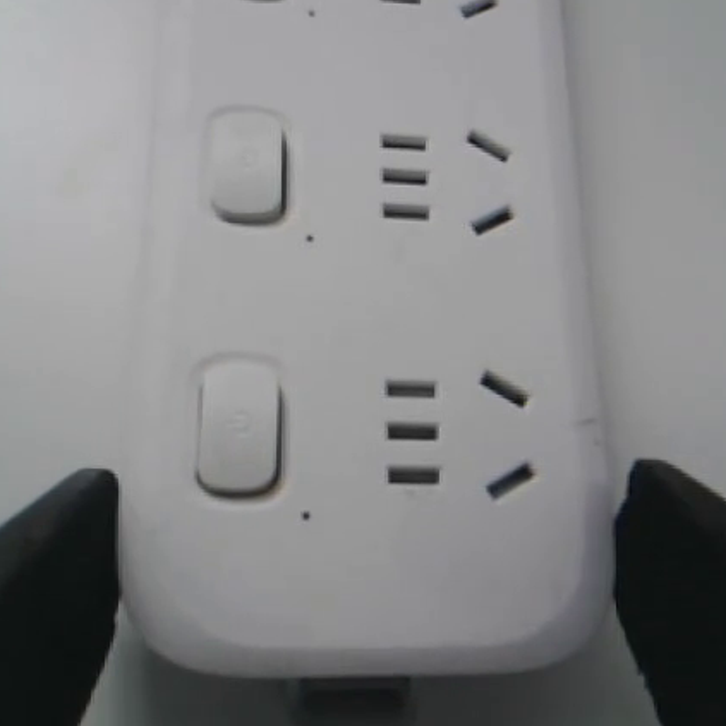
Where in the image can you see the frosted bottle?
no frosted bottle in view
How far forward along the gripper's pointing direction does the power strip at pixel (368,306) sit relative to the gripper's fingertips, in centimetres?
2.0 centimetres
